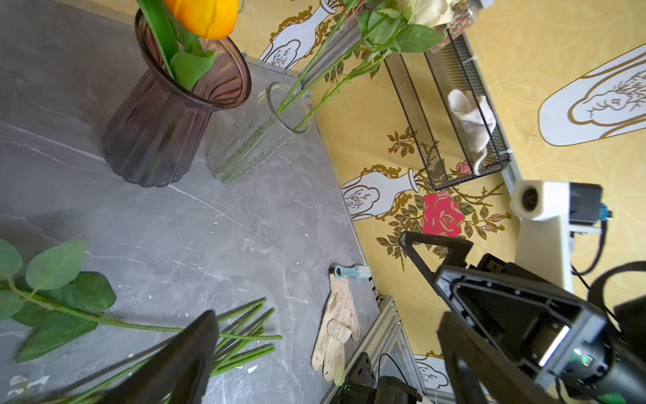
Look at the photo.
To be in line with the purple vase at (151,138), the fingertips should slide 20 centimetres to the left.
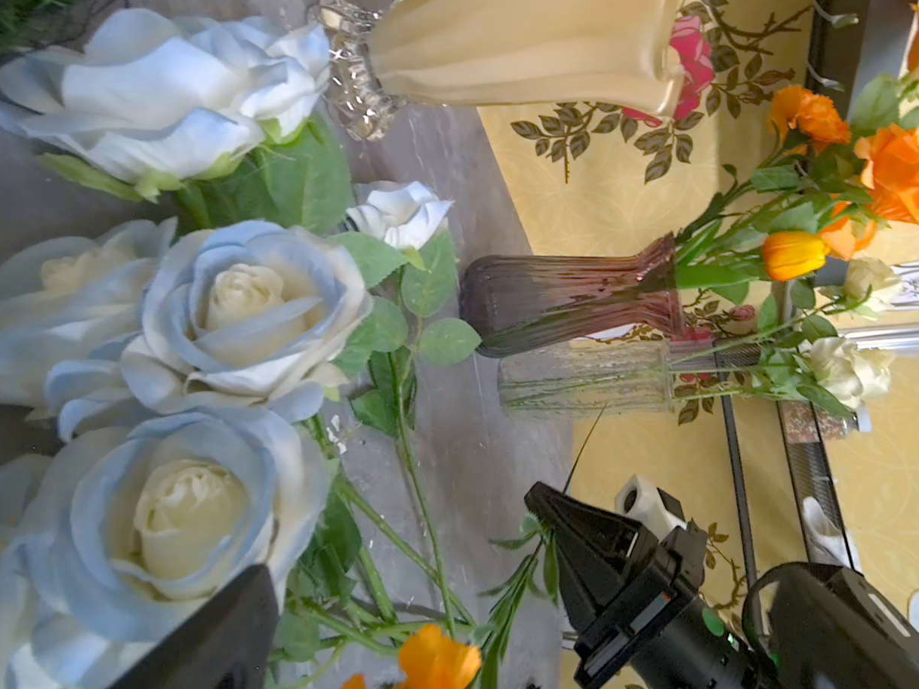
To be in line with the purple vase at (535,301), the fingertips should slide 2 centimetres to the right.
